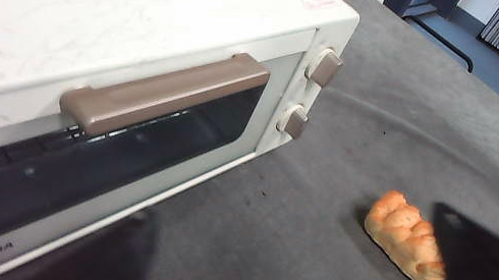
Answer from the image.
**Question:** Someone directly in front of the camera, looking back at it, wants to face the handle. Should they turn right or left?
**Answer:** Right.

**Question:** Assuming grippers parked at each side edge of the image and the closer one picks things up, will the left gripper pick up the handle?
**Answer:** Yes.

